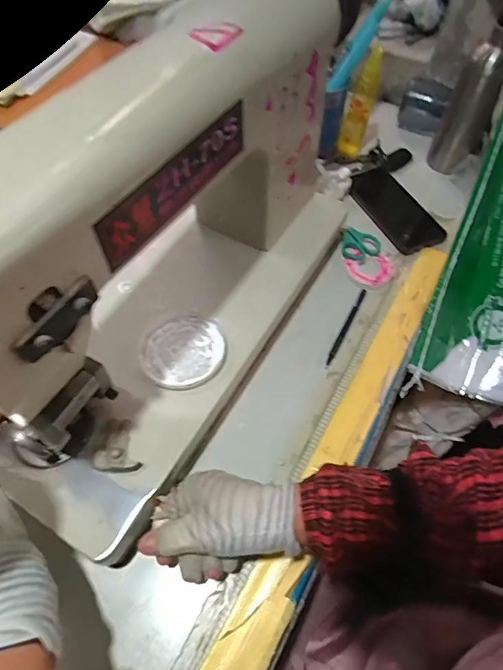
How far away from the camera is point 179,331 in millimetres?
465

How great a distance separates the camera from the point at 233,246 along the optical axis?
21.83 inches

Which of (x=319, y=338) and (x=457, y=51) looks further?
(x=457, y=51)

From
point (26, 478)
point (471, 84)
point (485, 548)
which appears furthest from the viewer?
point (471, 84)

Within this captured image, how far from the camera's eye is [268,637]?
0.364 meters

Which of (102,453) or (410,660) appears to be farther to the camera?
(410,660)

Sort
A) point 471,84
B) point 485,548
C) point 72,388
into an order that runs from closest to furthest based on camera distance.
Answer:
1. point 485,548
2. point 72,388
3. point 471,84

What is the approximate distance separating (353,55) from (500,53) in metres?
0.187

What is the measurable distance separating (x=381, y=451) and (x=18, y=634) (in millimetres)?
623

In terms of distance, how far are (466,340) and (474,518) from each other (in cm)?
35.9

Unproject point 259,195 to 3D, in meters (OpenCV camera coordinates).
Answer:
(0.008, -0.150, 0.461)

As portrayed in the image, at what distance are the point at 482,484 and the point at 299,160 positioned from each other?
1.205 ft

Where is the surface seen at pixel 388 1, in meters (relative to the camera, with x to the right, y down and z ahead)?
(0.183, -0.446, 0.573)

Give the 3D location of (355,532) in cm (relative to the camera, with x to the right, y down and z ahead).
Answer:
(7.6, 14.5, 31.5)

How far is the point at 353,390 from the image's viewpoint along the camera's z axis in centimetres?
49.3

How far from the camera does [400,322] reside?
0.536m

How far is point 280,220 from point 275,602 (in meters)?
0.394

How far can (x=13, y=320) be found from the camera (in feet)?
0.777

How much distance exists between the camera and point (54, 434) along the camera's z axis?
0.343m

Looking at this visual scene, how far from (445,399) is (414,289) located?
194 mm

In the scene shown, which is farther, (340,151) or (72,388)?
(340,151)

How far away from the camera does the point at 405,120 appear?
2.516 feet

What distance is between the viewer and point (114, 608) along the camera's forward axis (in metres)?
0.376
